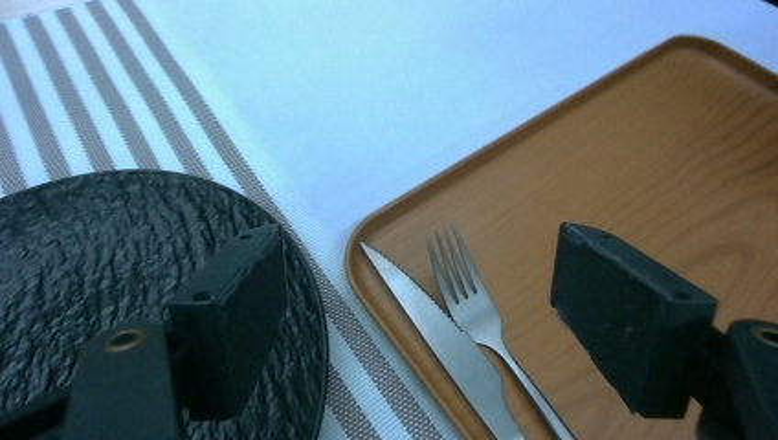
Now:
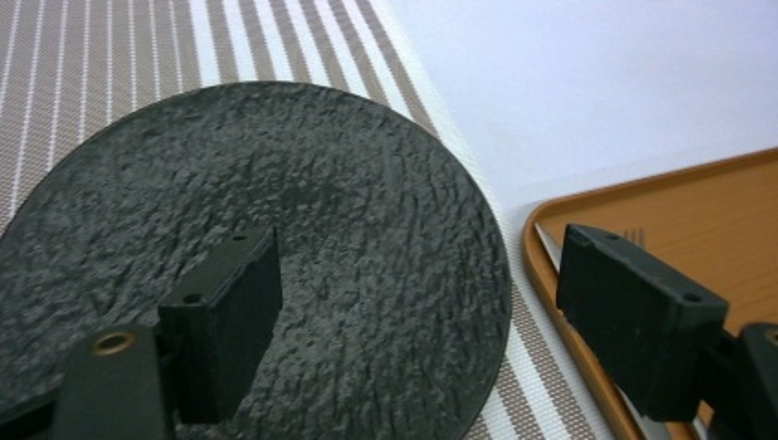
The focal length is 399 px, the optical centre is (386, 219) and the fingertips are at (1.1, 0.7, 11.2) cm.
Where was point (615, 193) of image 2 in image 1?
[436, 185]
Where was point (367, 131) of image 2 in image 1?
[165, 204]
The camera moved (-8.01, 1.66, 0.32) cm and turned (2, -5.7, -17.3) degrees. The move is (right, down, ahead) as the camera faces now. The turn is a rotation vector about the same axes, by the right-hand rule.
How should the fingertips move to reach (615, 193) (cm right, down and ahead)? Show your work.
In image 1: (436, 185)
Lens distortion: small
Without the rotation = (436, 185) rotated by (-2, 5.7, 17.3) degrees = (482, 221)
Shift in x = 482 - 615 = -133 px
Pixels from centre = 482 - 386 = 96 px
Depth = (focal length * move right - pixels from centre * move ahead) / shift = (399 * (-8.01) - 96 * 0.32) / (-133) = (-3195.99 - 30.72) / (-133) = -3226.71 / (-133) = 24.3 cm
Right of the camera: about 14.1 cm
Down from the camera: about -1.6 cm
Offset = (right, down, depth) - fingertips = (14.1, -1.6, 24.3) - (1.1, 0.7, 11.2) = (13.0, -2.3, 13.1) cm
Between the fingers? no
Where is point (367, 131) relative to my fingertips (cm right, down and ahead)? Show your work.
In image 1: (165, 204)
Lens distortion: small
Without the rotation = (165, 204) rotated by (-2, 5.7, 17.3) degrees = (226, 162)
Shift in x = 226 - 367 = -141 px
Pixels from centre = 226 - 386 = -160 px
Depth = (focal length * move right - pixels from centre * move ahead) / shift = (399 * (-8.01) - (-160) * 0.32) / (-141) = (-3195.99 - (-51.2)) / (-141) = -3144.79 / (-141) = 22.3 cm
Right of the camera = (x - centre x) * depth / focal length = (367 - 386) * 22.3 / 399 = -1.1 cm
Down from the camera = (y - centre y) * depth / focal length = (131 - 219) * 22.3 / 399 = -4.9 cm
Offset = (right, down, depth) - fingertips = (-1.1, -4.9, 22.3) - (1.1, 0.7, 11.2) = (-2.2, -5.6, 11.1) cm
Between the fingers? no
